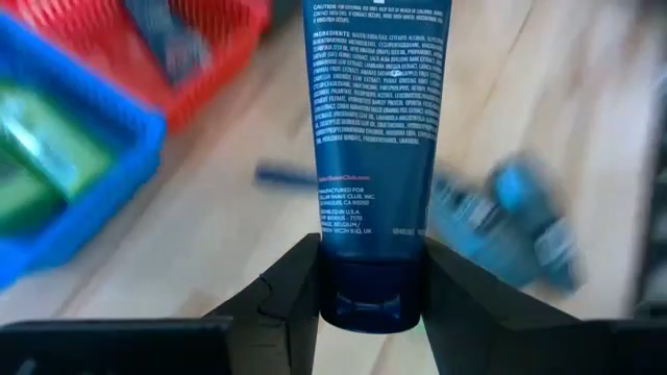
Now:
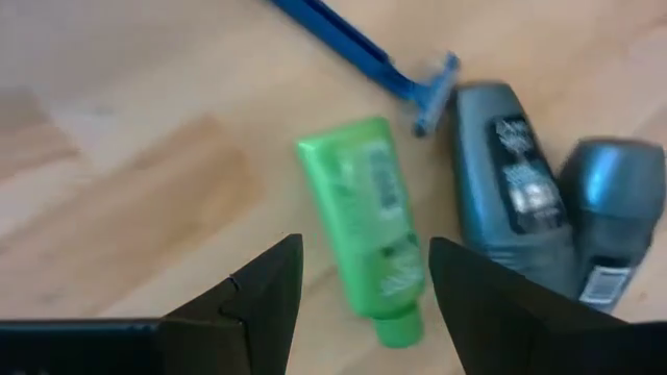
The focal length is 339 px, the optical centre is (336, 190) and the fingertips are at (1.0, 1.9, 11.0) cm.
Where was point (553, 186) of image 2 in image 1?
[486, 201]
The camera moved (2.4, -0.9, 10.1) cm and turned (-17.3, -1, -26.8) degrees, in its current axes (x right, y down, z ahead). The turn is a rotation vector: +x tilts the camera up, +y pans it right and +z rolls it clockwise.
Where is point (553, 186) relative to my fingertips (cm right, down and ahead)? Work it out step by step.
Match in image 1: (486, 201)
Lens distortion: small
Without the rotation = (486, 201) rotated by (17.3, 1, 26.8) degrees = (496, 170)
Shift in x = 496 - 553 = -57 px
Pixels from centre = 496 - 336 = 160 px
Depth = (focal length * move right - pixels from centre * move ahead) / shift = (339 * 2.4 - 160 * 10.1) / (-57) = (813.6 - 1616) / (-57) = -802.4 / (-57) = 14.1 cm
Right of the camera ~ 9.2 cm
Down from the camera ~ -0.2 cm
From the fingertips = (right, down, depth) - fingertips = (9.2, -0.2, 14.1) - (1.0, 1.9, 11.0) = (8.2, -2.1, 3.1) cm
Between the fingers? no
